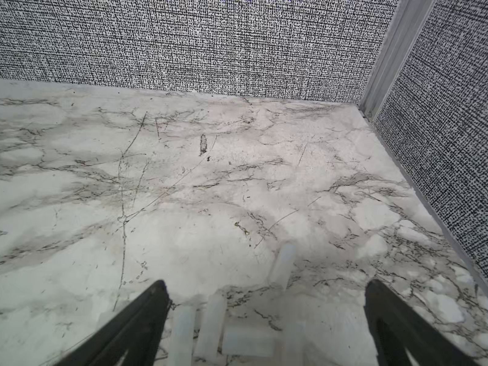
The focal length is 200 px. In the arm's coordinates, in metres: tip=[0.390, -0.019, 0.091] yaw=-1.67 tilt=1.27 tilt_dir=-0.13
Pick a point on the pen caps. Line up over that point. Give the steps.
Pen caps: pixel (209, 323)
Where the gripper would land: (259, 337)
Gap right in the image: about -0.038 m
Gap up in the image: about 0.006 m
Image right, in the arm's axes = (cos(yaw), sin(yaw)) = (cos(-1.67), sin(-1.67)) = (-0.099, -0.995)
Image up, in the arm's axes = (-sin(yaw), cos(yaw)) = (0.995, -0.099)
Move = gap right * image right + gap up * image up = -0.038 * (-0.099, -0.995) + 0.006 * (0.995, -0.099) = (0.010, 0.037) m
Goal = tip + move = (0.390, -0.019) + (0.010, 0.037) = (0.400, 0.018) m
Length of the move = sqrt(0.010^2 + 0.037^2) = 0.038 m
Lined up before the move (within 0.02 m)? 0.038 >= 0.02, so no
